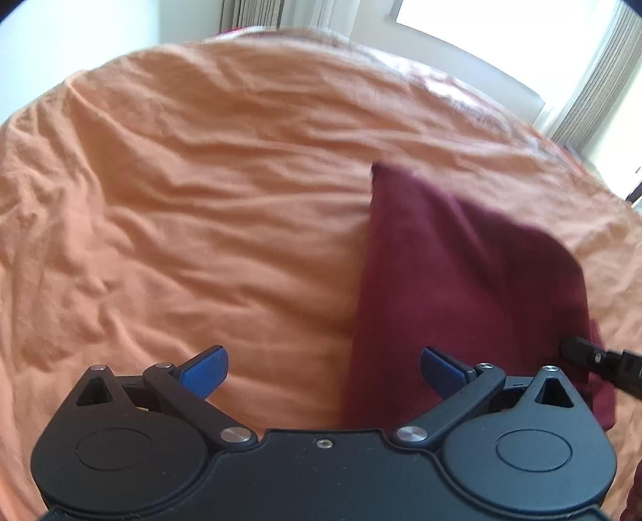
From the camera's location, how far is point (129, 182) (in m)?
0.242

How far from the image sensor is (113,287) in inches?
7.46

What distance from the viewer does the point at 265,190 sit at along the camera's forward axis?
266mm

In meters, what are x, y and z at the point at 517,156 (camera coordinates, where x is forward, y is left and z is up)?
(0.420, -0.335, 0.216)

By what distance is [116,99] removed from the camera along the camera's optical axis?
27.6cm

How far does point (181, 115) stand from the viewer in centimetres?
29.8

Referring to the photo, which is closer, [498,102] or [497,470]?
[497,470]

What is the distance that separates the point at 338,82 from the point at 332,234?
24.9 cm

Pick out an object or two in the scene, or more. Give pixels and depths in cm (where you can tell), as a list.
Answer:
- orange bedspread (200, 200): 25.2 cm
- dark red garment (461, 280)

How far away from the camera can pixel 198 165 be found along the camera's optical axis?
10.71 inches

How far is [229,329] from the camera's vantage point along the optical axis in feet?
0.645

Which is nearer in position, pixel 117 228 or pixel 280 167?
pixel 117 228

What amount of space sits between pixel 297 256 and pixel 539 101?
104.87 inches

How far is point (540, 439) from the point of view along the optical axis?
0.050 metres

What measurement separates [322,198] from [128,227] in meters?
0.179

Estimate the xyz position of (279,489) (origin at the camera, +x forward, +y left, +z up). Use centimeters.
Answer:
(4.6, 0.9, -3.9)

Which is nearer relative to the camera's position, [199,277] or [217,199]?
[199,277]

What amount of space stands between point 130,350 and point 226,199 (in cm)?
15.5
